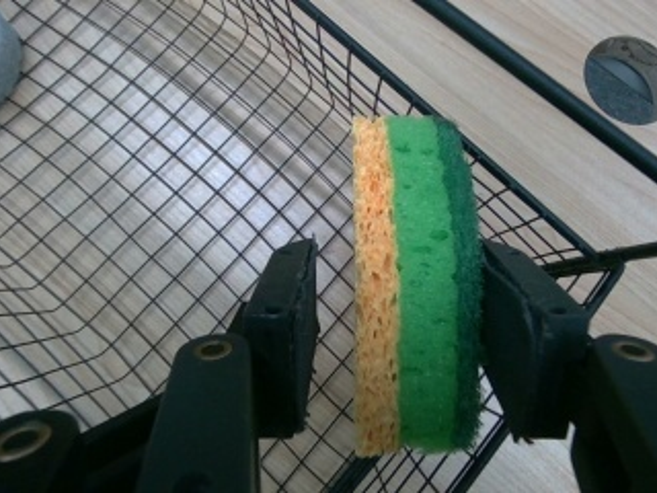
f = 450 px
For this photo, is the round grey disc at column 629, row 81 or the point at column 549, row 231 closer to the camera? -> Of the two, the round grey disc at column 629, row 81 and the point at column 549, row 231, the one nearest the camera is the point at column 549, row 231.
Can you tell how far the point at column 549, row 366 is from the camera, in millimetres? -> The camera sees the point at column 549, row 366 at a depth of 69 mm.
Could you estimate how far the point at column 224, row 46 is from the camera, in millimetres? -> The point at column 224, row 46 sits 212 mm from the camera.
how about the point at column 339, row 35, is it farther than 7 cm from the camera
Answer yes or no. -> Yes.
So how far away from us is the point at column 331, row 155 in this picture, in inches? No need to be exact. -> From the lens, the point at column 331, row 155 is about 8 in away.
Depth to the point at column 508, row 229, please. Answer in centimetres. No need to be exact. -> The point at column 508, row 229 appears at a camera distance of 19 cm.
